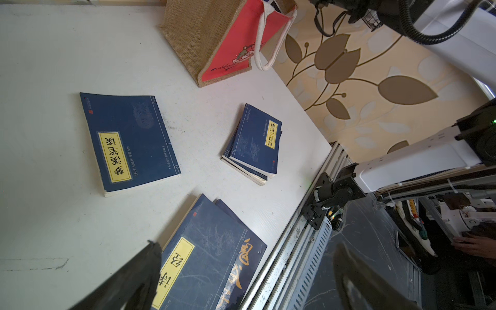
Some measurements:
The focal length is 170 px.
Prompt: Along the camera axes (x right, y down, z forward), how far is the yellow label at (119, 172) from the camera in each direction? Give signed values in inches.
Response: (-8.8, 1.2, 11.9)

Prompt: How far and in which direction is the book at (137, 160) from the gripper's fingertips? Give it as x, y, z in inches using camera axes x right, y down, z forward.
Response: (-8.2, -1.5, 9.1)

